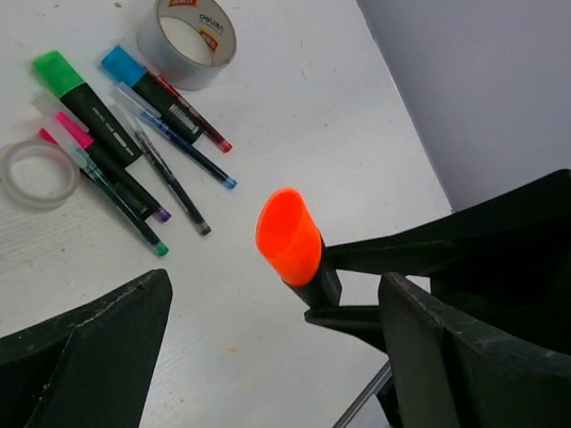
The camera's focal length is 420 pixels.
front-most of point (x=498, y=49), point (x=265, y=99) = Point (x=265, y=99).
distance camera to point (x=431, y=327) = 93 millimeters.
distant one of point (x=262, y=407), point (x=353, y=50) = Point (x=353, y=50).
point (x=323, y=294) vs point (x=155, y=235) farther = Point (x=155, y=235).
